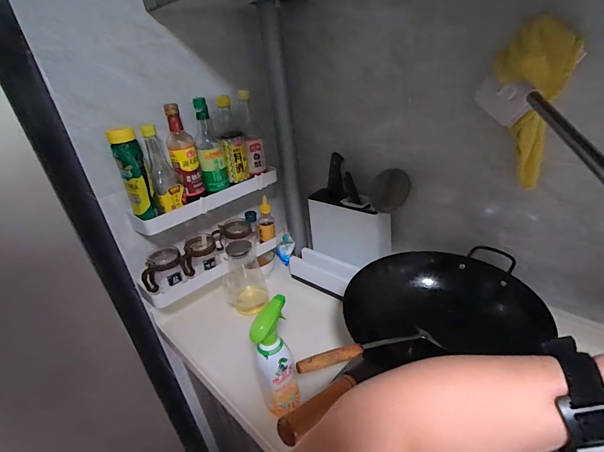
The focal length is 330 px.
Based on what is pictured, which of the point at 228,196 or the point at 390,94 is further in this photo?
the point at 390,94

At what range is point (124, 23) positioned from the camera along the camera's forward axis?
28.20 inches

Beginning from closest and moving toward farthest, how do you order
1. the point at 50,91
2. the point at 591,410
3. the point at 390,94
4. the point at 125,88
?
1. the point at 591,410
2. the point at 50,91
3. the point at 125,88
4. the point at 390,94

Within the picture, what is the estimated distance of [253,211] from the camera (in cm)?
98.9

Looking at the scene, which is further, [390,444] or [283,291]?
[283,291]

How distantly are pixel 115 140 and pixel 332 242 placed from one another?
62.3 cm

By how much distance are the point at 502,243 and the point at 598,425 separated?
2.011 feet

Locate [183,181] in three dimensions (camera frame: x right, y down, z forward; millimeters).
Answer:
(-284, -107, 788)

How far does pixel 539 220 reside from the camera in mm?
700

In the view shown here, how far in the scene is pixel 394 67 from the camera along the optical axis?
0.87 meters

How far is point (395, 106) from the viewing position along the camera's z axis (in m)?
0.93

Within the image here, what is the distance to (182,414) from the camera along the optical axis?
1.26 meters

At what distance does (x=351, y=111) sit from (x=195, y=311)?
734 mm

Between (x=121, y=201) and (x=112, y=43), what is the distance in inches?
13.75

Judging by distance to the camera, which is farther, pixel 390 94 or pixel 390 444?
pixel 390 94

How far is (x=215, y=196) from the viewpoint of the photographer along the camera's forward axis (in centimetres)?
80.7

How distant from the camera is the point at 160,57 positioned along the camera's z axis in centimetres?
78.9

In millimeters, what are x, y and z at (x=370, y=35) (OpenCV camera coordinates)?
(173, -482, 823)

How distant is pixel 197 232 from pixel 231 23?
556 mm

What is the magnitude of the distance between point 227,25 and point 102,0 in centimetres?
28.2

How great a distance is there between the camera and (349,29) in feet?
2.68

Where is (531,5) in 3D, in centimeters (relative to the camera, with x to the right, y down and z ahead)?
(40.5, -39.0, 57.3)

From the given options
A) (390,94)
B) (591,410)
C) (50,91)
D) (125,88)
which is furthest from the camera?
(390,94)
